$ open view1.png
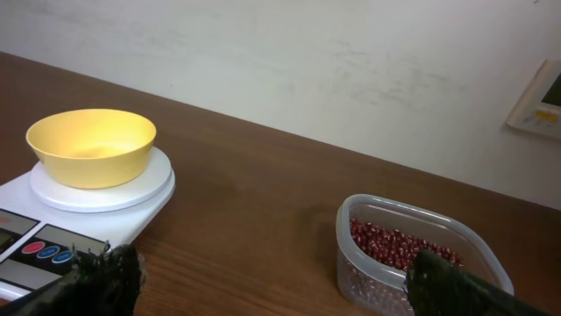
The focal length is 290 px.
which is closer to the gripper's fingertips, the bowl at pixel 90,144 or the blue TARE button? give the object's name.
the blue TARE button
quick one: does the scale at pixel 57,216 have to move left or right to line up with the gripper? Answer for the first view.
right
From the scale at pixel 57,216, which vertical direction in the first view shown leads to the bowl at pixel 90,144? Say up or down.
up
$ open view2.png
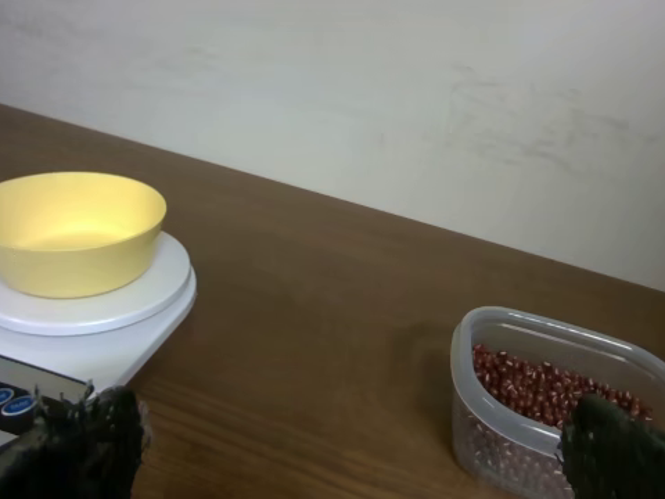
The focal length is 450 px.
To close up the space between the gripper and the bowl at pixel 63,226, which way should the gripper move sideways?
left
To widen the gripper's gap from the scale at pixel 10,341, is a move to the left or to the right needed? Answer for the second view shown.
right
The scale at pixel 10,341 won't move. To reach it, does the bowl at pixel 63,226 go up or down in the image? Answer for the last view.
down
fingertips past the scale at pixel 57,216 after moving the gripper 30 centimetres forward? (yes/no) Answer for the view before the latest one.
yes
